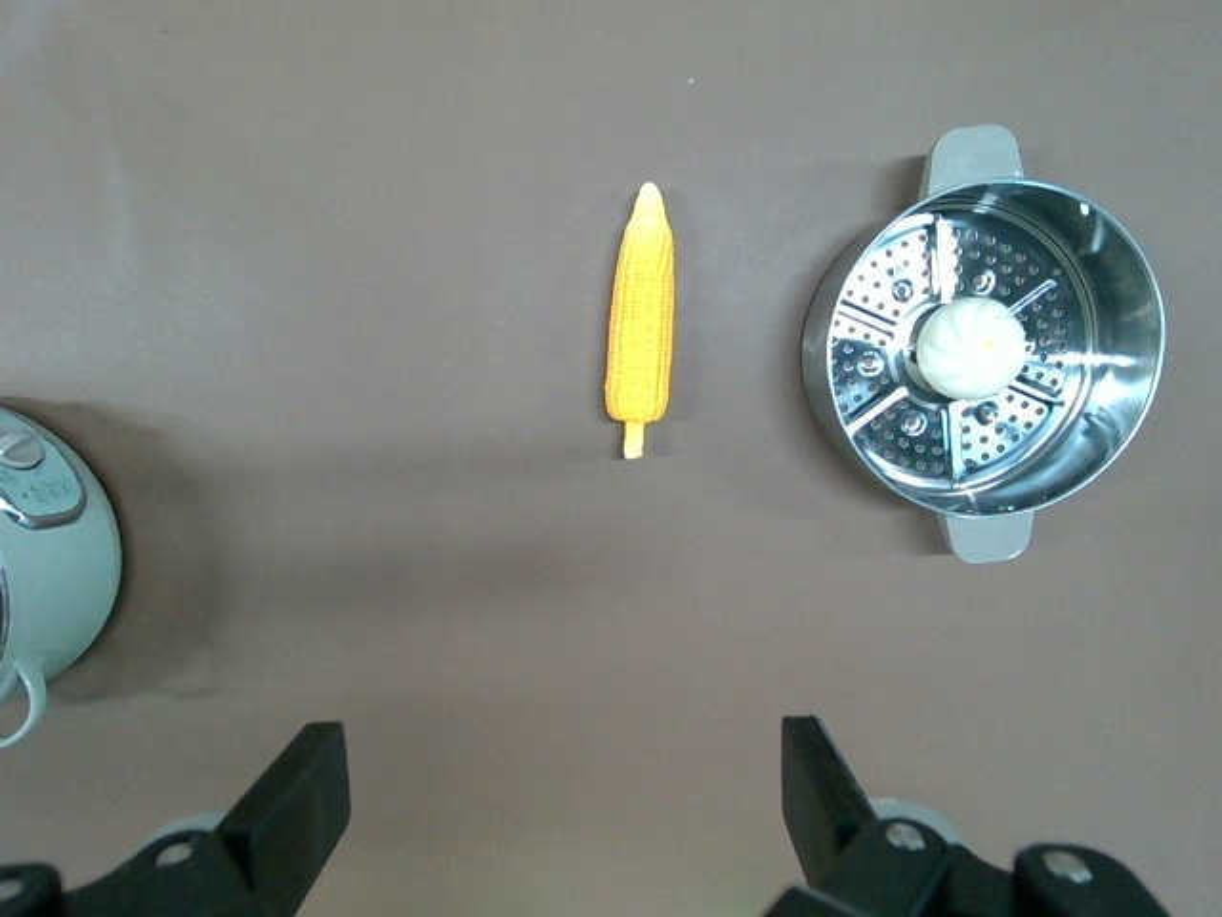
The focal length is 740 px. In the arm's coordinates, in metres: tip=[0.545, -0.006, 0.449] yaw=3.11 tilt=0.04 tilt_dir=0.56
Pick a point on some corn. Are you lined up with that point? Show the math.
Corn: pixel (642, 325)
Where the gripper would land: (617, 457)
Error right in the image ≈ 0.021 m
Error up in the image ≈ 0.104 m
Image right, in the arm's axes = (cos(yaw), sin(yaw)) = (cos(3.11), sin(3.11)) = (-1.000, 0.032)
Image up, in the arm's axes = (-sin(yaw), cos(yaw)) = (-0.032, -1.000)
Move = error right × image right + error up × image up = 0.021 × (-1.000, 0.032) + 0.104 × (-0.032, -1.000) = (-0.024, -0.103) m
New position = tip + move = (0.545, -0.006) + (-0.024, -0.103) = (0.521, -0.109) m
Distance to move = √((-0.024)² + (-0.103)²) = 0.106 m
Lined up (within 0.02 m)? 0.106 ≥ 0.02, so no
